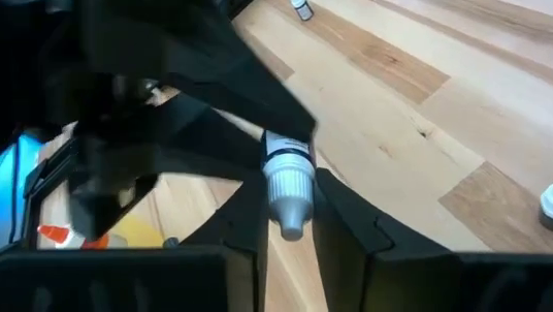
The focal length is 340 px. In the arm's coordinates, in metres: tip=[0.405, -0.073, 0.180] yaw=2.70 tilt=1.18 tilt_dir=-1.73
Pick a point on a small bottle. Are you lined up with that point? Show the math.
Small bottle: at (297, 0)
Going straight down, the gripper lands at: (293, 187)
Offset right in the picture ≈ -0.036 m
Offset up in the picture ≈ 0.371 m
Picture right, in the arm's axes = (cos(yaw), sin(yaw)) = (cos(2.70), sin(2.70)) = (-0.904, 0.427)
Picture up, in the arm's axes = (-sin(yaw), cos(yaw)) = (-0.427, -0.904)
Move = offset right * picture right + offset up * picture up = -0.036 * (-0.904, 0.427) + 0.371 * (-0.427, -0.904) = (-0.126, -0.351) m
Target = tip + move = (0.405, -0.073) + (-0.126, -0.351) = (0.279, -0.424) m
Length of the move = sqrt((-0.126)^2 + (-0.351)^2) = 0.373 m
Lined up (within 0.02 m)? 0.373 >= 0.02, so no
